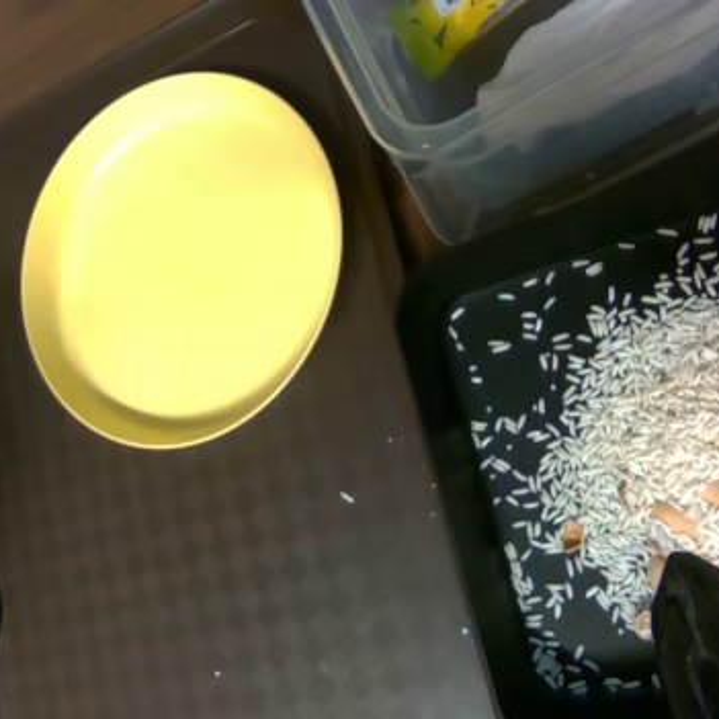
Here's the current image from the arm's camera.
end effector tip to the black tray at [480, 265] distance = 8.2 inches
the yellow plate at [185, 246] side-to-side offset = Left: 2.7 inches
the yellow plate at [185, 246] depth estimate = 13.2 inches
